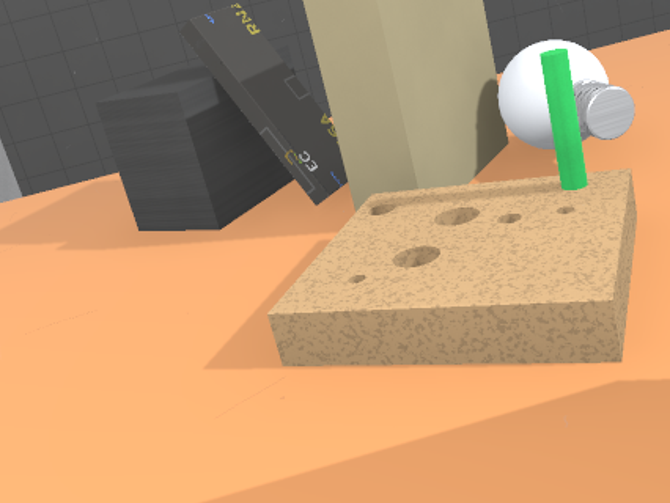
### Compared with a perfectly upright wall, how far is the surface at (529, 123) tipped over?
14°

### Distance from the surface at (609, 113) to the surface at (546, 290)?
15.6cm

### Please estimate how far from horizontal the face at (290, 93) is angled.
60°

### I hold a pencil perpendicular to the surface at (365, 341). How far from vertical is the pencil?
90°

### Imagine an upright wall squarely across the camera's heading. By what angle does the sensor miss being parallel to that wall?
22°

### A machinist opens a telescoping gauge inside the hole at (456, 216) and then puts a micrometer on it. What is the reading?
1.8cm

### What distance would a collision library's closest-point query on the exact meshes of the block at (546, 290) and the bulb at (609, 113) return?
4.9cm

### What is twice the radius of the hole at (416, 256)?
1.8cm

